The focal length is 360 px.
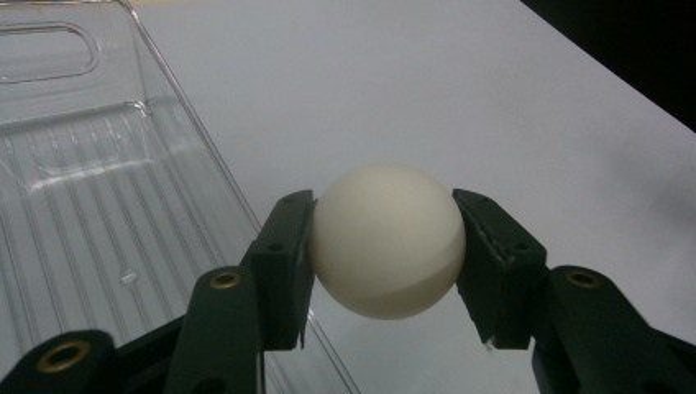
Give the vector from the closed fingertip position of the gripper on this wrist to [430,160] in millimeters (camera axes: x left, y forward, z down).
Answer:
(-59, 184, -39)

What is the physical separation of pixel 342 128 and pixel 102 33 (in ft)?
0.546

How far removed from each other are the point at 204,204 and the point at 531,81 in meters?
0.392

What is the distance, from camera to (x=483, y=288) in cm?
7.0

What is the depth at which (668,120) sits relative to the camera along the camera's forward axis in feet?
1.508

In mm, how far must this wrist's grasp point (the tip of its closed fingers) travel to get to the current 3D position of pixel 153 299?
136

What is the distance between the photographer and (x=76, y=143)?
218 mm

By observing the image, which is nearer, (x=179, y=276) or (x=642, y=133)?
(x=179, y=276)

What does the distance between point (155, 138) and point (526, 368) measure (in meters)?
0.278

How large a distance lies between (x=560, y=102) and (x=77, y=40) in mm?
473

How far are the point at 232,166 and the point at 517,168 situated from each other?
24.7 centimetres

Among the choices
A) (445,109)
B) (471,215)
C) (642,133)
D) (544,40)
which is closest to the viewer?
(471,215)

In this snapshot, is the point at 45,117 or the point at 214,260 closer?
the point at 214,260

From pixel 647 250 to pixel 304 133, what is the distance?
1.025 feet

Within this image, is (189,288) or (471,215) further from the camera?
(189,288)

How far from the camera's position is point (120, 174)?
0.215 m

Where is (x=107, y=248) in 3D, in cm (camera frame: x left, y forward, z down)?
(12.9, 18.9, 2.7)

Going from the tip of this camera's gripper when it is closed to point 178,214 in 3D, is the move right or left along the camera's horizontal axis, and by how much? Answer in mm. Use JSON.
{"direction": "left", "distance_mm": 110}

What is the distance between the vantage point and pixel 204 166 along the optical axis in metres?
0.236

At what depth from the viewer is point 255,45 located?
1.049 feet

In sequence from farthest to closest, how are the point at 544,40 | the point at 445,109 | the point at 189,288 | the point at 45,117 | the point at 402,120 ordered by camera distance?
the point at 544,40 → the point at 445,109 → the point at 402,120 → the point at 45,117 → the point at 189,288

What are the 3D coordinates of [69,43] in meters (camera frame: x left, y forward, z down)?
(0.207, 0.262, -0.114)

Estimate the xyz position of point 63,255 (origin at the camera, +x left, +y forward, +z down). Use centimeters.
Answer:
(14.7, 18.2, 3.0)

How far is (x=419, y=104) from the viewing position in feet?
1.102

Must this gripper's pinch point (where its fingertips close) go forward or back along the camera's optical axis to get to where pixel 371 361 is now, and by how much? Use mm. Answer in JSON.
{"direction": "forward", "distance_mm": 81}

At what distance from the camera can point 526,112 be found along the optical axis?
14.94 inches

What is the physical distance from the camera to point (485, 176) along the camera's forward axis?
304mm
